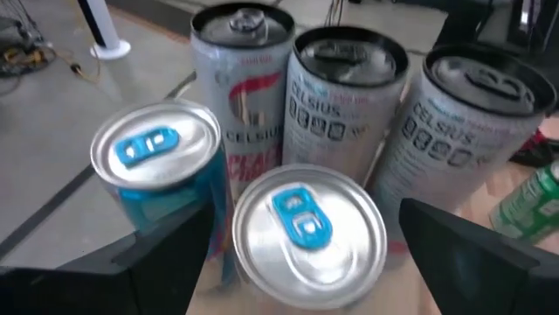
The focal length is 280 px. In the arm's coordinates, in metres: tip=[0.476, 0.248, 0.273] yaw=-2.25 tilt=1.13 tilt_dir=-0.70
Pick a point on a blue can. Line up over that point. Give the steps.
Blue can: at (157, 162)
Going straight down, the gripper lands at: (308, 209)
Gap right in the picture ≈ -0.058 m
Gap up in the picture ≈ 0.012 m
Picture right, in the arm's axes = (cos(yaw), sin(yaw)) = (cos(-2.25), sin(-2.25)) = (-0.628, -0.778)
Picture up, in the arm's axes = (-sin(yaw), cos(yaw)) = (0.778, -0.628)
Move = gap right · picture right + gap up · picture up = -0.058 · (-0.628, -0.778) + 0.012 · (0.778, -0.628) = (0.046, 0.038) m
Goal = tip + move = (0.476, 0.248) + (0.046, 0.038) = (0.522, 0.286) m
Distance to move = √(0.046² + 0.038²) = 0.060 m
Lined up to begin with (within 0.02 m)? 0.060 ≥ 0.02, so no
